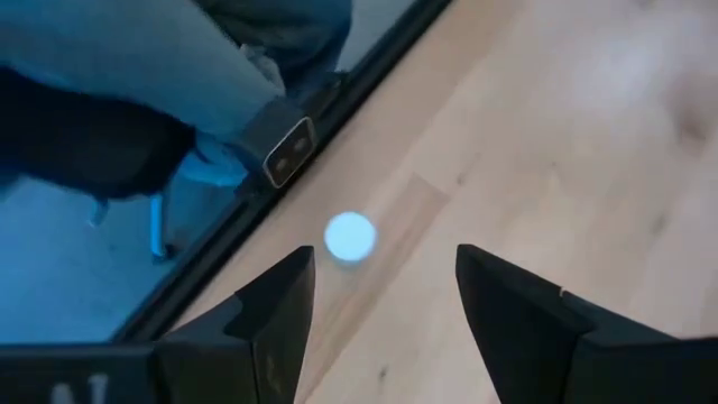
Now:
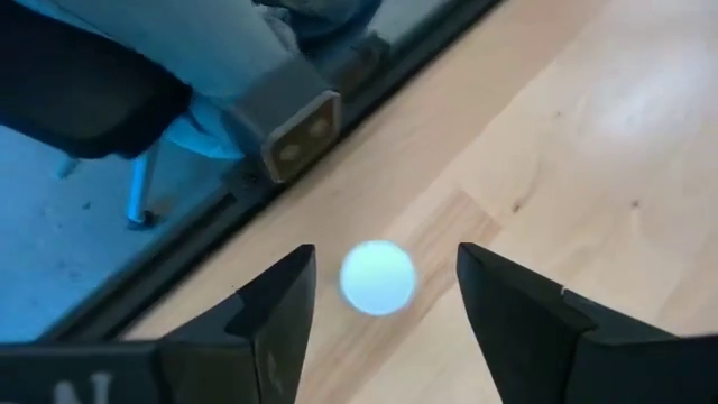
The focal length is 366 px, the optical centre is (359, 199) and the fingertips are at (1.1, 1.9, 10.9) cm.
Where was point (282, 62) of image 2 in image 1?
[268, 96]
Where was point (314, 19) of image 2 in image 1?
[291, 52]
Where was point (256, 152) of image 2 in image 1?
[258, 167]
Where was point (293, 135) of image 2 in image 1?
[283, 151]
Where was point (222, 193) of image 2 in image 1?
[237, 204]
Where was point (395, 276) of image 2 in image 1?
[369, 246]
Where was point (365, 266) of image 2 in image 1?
[345, 238]
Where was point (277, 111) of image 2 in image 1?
[269, 135]
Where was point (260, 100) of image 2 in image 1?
[254, 129]
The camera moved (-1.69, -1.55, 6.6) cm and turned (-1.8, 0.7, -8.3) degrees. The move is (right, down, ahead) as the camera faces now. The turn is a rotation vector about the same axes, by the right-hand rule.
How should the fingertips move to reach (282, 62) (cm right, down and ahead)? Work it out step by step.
Same point in image 1: (268, 96)
Lens distortion: small
With the camera's turn undone = (268, 96) rotated by (1.8, -0.7, 8.3) degrees = (279, 71)
Disparity in y = 71 - 62 = 9 px, too small to triangulate
Estimated depth ~ 16.0 cm
Right of the camera = (x - centre x) * depth / focal length = (282 - 359) * 16.0 / 366 = -3.4 cm
Down from the camera = (y - centre y) * depth / focal length = (62 - 199) * 16.0 / 366 = -6.0 cm
Offset = (right, down, depth) - fingertips = (-3.4, -6.0, 16.0) - (1.1, 1.9, 10.9) = (-4.5, -7.9, 5.1) cm
Between the fingers? no
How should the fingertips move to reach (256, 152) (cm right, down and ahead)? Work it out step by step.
Same point in image 1: (258, 167)
Lens distortion: small, but there's too little parallax to triangulate reliably
Estimated depth ~ 15.3 cm
Right of the camera = (x - centre x) * depth / focal length = (256 - 359) * 15.3 / 366 = -4.3 cm
Down from the camera = (y - centre y) * depth / focal length = (152 - 199) * 15.3 / 366 = -2.0 cm
Offset = (right, down, depth) - fingertips = (-4.3, -2.0, 15.3) - (1.1, 1.9, 10.9) = (-5.4, -3.9, 4.4) cm
Between the fingers? no
